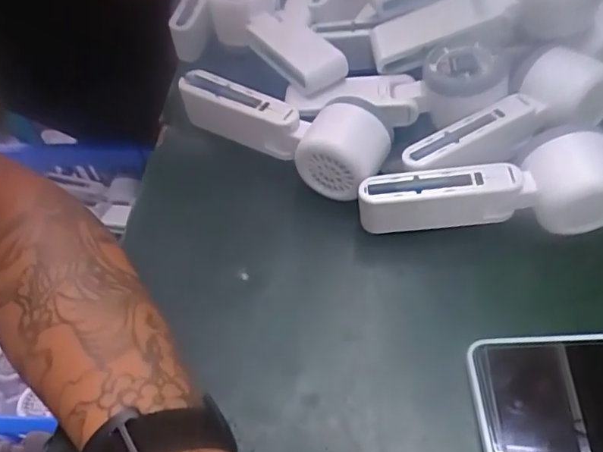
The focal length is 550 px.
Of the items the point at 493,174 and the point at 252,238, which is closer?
the point at 493,174

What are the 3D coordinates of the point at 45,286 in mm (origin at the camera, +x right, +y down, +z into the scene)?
(-137, 32, 292)

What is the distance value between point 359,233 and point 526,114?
0.141 meters

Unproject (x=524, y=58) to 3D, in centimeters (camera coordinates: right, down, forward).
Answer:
(15.6, -11.7, 38.6)

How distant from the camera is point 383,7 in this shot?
424 millimetres

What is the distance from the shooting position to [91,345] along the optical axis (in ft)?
0.888

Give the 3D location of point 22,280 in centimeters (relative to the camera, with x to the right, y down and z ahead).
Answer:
(-15.2, 3.0, 29.7)

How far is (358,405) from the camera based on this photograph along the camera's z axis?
31.7cm

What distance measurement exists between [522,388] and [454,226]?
0.113 meters

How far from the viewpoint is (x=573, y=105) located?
1.274 feet

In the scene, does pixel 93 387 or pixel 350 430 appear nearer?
pixel 93 387

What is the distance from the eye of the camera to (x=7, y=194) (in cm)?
31.3

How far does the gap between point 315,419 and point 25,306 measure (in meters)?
0.171

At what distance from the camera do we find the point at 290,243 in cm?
39.5

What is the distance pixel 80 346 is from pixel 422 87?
0.292 m

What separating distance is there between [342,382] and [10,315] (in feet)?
0.623

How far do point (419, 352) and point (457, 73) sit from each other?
0.645 feet

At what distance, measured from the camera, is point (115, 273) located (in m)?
0.307

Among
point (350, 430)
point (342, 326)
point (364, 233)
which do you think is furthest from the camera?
point (364, 233)

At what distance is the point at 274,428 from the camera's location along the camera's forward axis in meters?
0.316

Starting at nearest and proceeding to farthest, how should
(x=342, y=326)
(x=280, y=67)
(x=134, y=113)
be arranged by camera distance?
1. (x=342, y=326)
2. (x=280, y=67)
3. (x=134, y=113)

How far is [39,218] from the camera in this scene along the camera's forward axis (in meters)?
0.315

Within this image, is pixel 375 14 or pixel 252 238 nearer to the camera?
pixel 252 238
